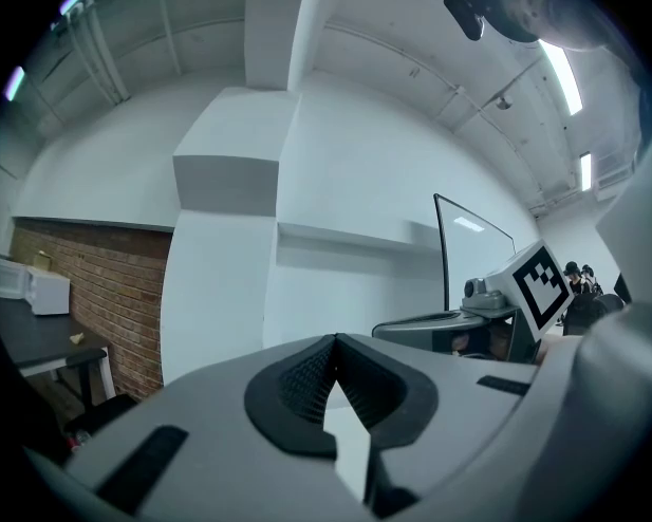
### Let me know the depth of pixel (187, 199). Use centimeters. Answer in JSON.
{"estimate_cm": 48.2}

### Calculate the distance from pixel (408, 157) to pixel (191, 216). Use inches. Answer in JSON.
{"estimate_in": 49.0}

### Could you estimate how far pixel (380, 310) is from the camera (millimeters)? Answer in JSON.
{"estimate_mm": 806}

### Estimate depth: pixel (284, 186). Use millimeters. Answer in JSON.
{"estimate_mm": 632}

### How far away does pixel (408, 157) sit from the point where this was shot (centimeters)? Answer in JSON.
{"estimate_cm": 87.2}

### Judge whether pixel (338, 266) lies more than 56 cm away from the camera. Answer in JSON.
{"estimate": true}

